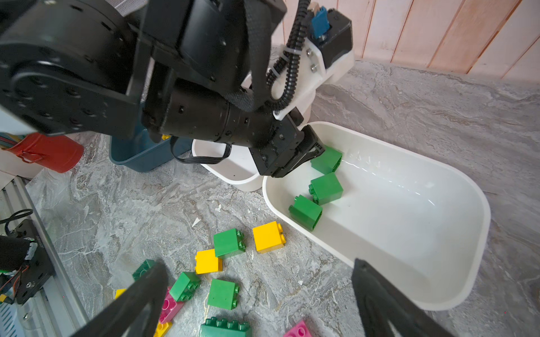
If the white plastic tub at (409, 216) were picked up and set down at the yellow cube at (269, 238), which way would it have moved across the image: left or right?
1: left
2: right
1
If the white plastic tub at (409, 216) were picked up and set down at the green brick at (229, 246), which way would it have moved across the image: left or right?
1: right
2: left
2
